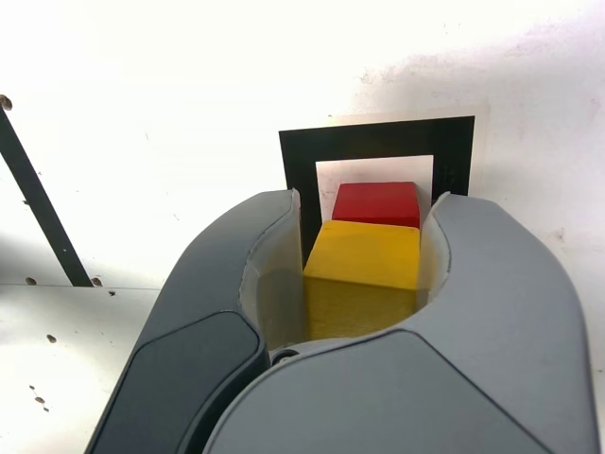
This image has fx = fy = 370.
**Please tell me the depth of the surface at column 543, row 68 as seen from the camera. In cm, please.**
16

**For the surface at column 125, row 164 and the surface at column 505, row 97, which is farther from the camera?**
surface at column 125, row 164

**Work out how far the surface at column 590, row 232 is from the surface at column 572, row 85. In cm, please.**
8

**Report the depth value at the surface at column 572, row 85. In cm, please.**
16

**what depth is the surface at column 590, row 232 at
In cm, please.**
19

**Which is nearer to the camera, would you say: the surface at column 100, row 253 or the surface at column 349, row 82?**
surface at column 349, row 82

**How far apart, point to point, are the surface at column 505, row 97 and the surface at column 349, row 82, in cm?**
7

